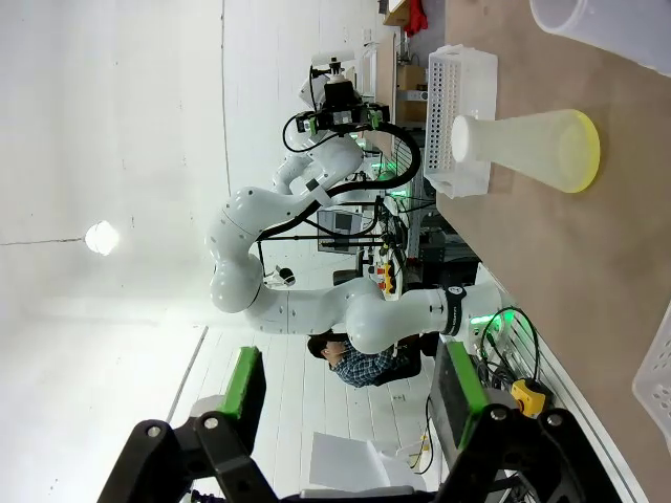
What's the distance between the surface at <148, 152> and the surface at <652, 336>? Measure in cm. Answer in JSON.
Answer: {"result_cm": 505}
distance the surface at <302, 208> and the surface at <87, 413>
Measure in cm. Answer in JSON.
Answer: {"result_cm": 306}
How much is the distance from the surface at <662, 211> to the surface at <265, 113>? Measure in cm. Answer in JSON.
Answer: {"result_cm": 451}
